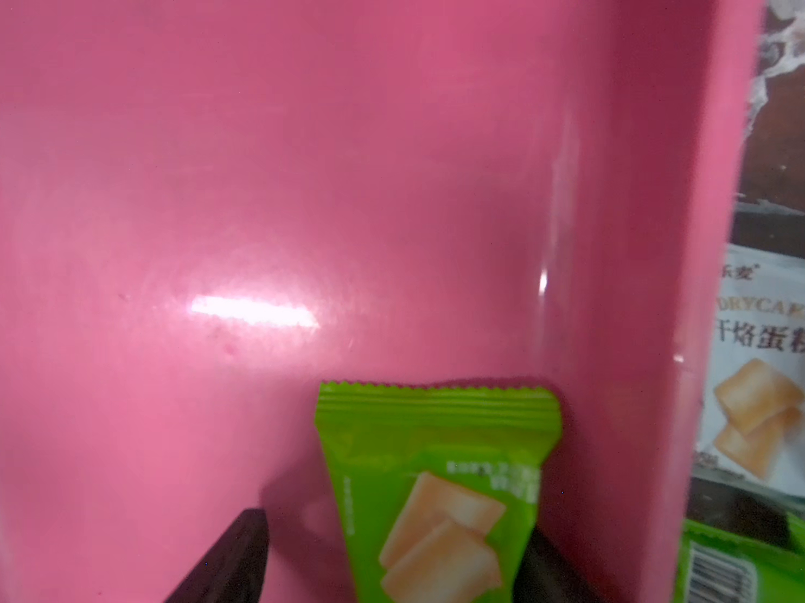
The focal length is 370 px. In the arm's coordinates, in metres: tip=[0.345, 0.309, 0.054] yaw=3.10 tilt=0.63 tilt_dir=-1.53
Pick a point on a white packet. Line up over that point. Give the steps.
White packet: pixel (762, 381)
Spot straight below the gripper: (380, 527)
Gap right in the picture ≈ 0.116 m
Gap up in the picture ≈ 0.037 m
Picture right, in the arm's axes = (cos(yaw), sin(yaw)) = (cos(3.10), sin(3.10)) = (-0.999, 0.042)
Picture up, in the arm's axes = (-sin(yaw), cos(yaw)) = (-0.042, -0.999)
Move = gap right * picture right + gap up * picture up = 0.116 * (-0.999, 0.042) + 0.037 * (-0.042, -0.999) = (-0.117, -0.032) m
New position = tip + move = (0.345, 0.309) + (-0.117, -0.032) = (0.228, 0.277) m
Length of the move = sqrt((-0.117)^2 + (-0.032)^2) = 0.121 m
Lined up to begin with (within 0.02 m)? 0.121 >= 0.02, so no
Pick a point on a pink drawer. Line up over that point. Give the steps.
Pink drawer: pixel (261, 224)
Spot straight below the gripper: (380, 527)
Gap right in the picture ≈ -0.026 m
Gap up in the picture ≈ 0.067 m
Picture right, in the arm's axes = (cos(yaw), sin(yaw)) = (cos(3.10), sin(3.10)) = (-0.999, 0.042)
Picture up, in the arm's axes = (-sin(yaw), cos(yaw)) = (-0.042, -0.999)
Move = gap right * picture right + gap up * picture up = -0.026 * (-0.999, 0.042) + 0.067 * (-0.042, -0.999) = (0.023, -0.068) m
New position = tip + move = (0.345, 0.309) + (0.023, -0.068) = (0.368, 0.241) m
Length of the move = sqrt(0.023^2 + (-0.068)^2) = 0.072 m
Lined up to begin with (within 0.02 m)? 0.072 >= 0.02, so no
